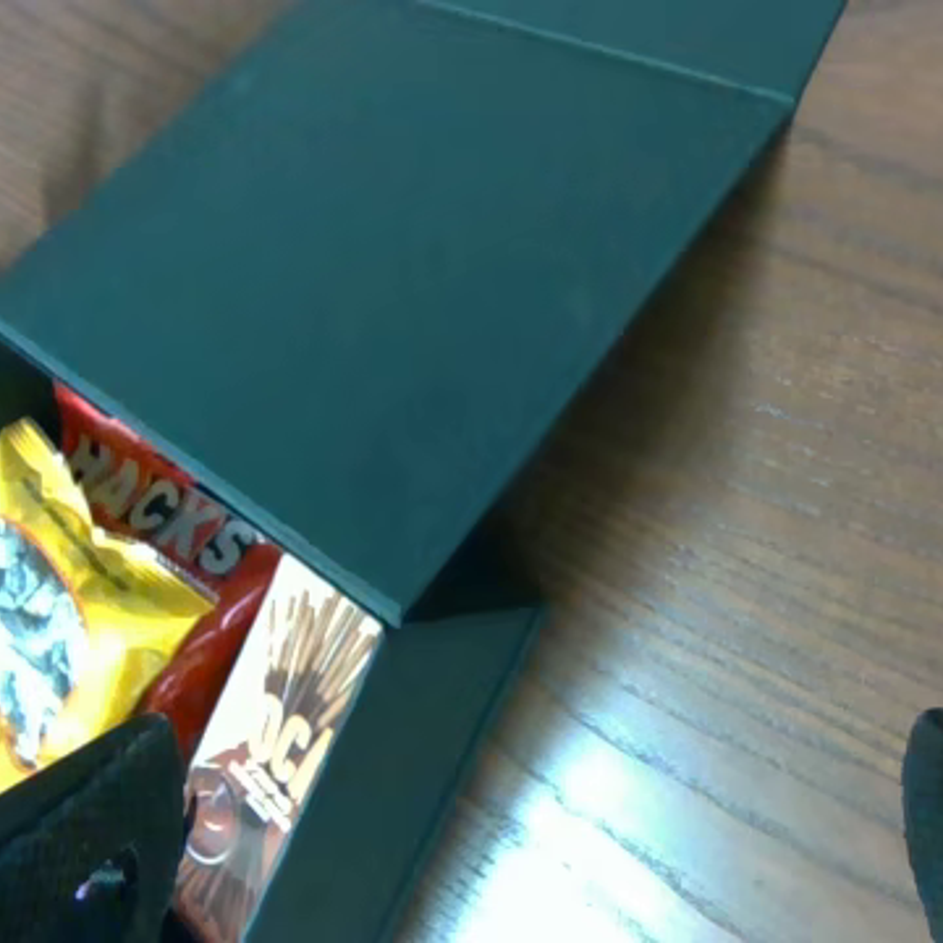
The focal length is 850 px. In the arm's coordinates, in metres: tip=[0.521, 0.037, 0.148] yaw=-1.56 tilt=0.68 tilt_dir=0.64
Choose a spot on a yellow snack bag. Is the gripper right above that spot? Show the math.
Yellow snack bag: pixel (72, 611)
Spot straight below the gripper: (779, 648)
Gap right in the picture ≈ -0.205 m
Gap up in the picture ≈ 0.007 m
Picture right, in the arm's axes = (cos(yaw), sin(yaw)) = (cos(-1.56), sin(-1.56)) = (0.011, -1.000)
Picture up, in the arm's axes = (-sin(yaw), cos(yaw)) = (1.000, 0.011)
Move = gap right × picture right + gap up × picture up = -0.205 × (0.011, -1.000) + 0.007 × (1.000, 0.011) = (0.005, 0.205) m
New position = tip + move = (0.521, 0.037) + (0.005, 0.205) = (0.526, 0.242) m
Length of the move = √(0.005² + 0.205²) = 0.205 m
Lined up (within 0.02 m)? 0.205 ≥ 0.02, so no
